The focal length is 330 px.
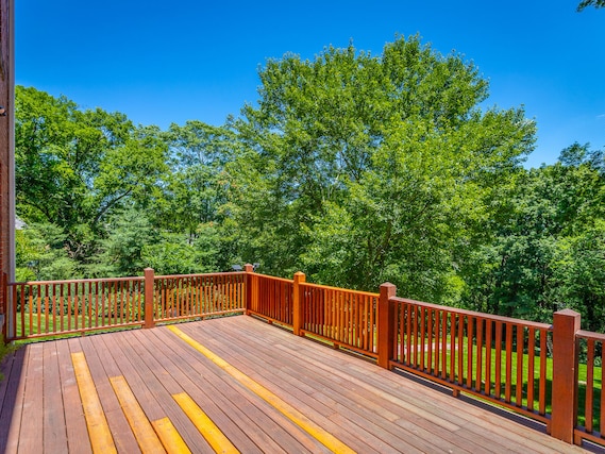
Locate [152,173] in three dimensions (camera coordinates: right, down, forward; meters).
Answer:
(-8.14, -2.90, 18.04)

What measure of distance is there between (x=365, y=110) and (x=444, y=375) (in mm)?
10527

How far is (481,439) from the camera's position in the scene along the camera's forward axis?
8.88 ft

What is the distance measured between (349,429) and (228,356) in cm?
229

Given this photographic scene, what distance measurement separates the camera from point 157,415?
303 cm

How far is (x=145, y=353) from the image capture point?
15.5ft

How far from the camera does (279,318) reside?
20.4ft

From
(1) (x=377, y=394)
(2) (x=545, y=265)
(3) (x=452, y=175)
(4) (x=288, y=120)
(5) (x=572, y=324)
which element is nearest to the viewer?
(5) (x=572, y=324)

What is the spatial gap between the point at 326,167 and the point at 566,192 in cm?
1153

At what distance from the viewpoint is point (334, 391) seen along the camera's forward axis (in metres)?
3.56

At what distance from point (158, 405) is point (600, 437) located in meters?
3.72

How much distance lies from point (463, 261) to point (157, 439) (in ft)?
39.4

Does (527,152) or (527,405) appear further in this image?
(527,152)

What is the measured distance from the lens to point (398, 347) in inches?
166

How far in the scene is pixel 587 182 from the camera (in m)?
9.05

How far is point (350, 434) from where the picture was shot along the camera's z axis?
2.75m

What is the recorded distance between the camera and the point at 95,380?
3.82m

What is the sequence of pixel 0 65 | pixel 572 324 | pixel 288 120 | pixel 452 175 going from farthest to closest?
pixel 288 120
pixel 452 175
pixel 0 65
pixel 572 324

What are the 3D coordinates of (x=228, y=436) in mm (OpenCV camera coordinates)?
(-603, 1693, 2702)

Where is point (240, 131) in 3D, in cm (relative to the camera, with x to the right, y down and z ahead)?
(-277, -431, 1498)

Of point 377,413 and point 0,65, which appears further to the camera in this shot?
point 0,65

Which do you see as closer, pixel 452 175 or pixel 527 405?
pixel 527 405

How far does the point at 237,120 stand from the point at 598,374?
16.0m
